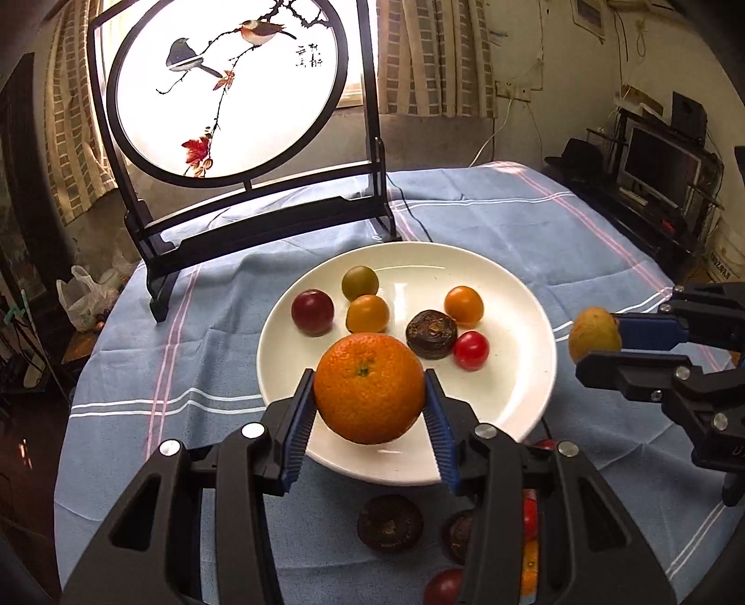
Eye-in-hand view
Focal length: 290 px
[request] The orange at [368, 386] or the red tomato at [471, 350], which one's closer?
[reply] Going with the orange.
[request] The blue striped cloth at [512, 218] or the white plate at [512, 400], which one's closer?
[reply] Going with the white plate.
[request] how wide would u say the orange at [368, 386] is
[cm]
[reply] Close to 4.1 centimeters.
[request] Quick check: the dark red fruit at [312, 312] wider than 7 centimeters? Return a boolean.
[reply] False
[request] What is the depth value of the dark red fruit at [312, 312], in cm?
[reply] It's 25.4 centimeters away.
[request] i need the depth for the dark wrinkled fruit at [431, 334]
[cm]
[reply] 23.0 centimeters from the camera.
